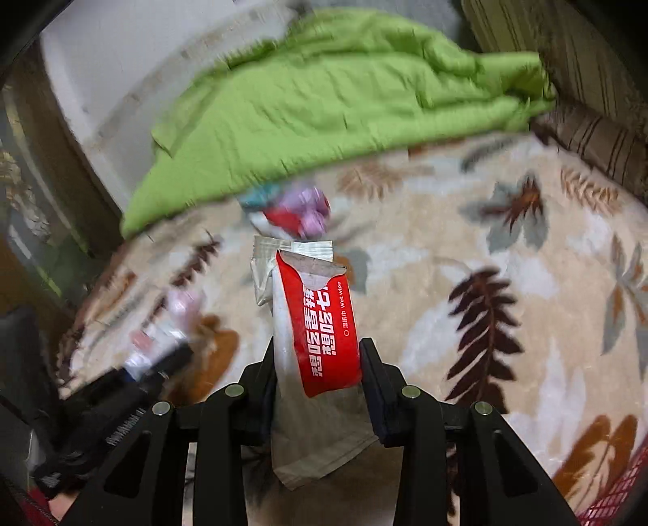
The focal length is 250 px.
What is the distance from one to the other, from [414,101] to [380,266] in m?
0.468

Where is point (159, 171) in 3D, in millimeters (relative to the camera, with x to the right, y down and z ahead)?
(-443, -301, 536)

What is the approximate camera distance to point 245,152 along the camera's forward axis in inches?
18.63

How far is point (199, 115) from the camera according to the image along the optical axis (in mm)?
499

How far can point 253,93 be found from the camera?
18.86 inches

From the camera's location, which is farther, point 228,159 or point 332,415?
point 228,159

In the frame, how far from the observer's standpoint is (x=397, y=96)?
42.9 cm

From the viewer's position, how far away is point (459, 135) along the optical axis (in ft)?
1.204

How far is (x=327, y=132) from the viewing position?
45.3cm

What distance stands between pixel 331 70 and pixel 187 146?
408mm

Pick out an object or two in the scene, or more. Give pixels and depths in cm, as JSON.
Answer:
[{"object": "pale wrapper", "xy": [316, 437], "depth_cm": 8.7}, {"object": "red wet wipe packet", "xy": [324, 323], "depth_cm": 10.3}]

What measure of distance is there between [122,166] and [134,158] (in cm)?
9.7

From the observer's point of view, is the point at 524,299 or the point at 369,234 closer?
the point at 524,299

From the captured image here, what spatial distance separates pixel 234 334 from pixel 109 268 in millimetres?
674

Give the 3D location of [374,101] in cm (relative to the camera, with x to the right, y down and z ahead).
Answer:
(12.2, -39.8, 44.1)

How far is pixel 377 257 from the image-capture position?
23.5cm

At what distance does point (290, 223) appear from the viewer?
0.949ft

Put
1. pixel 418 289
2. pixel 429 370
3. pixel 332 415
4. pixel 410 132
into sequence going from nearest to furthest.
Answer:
pixel 332 415
pixel 429 370
pixel 418 289
pixel 410 132
